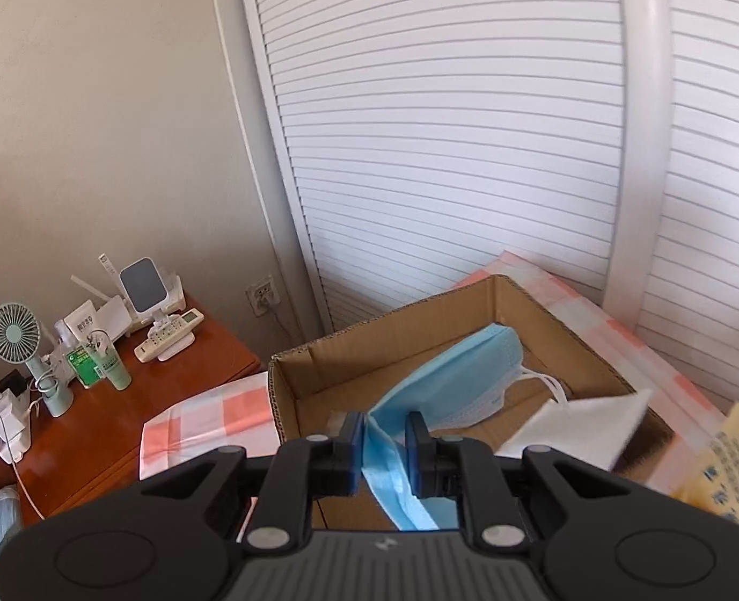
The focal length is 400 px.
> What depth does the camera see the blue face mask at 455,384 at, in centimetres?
About 16.0 centimetres.
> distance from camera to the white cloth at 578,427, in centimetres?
About 24.4 centimetres.
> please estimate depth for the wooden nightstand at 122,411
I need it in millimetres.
About 509 millimetres.
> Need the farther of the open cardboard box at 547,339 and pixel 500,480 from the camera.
The open cardboard box at 547,339.
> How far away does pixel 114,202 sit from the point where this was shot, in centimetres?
About 69.1 centimetres.
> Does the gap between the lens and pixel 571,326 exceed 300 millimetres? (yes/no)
Yes.
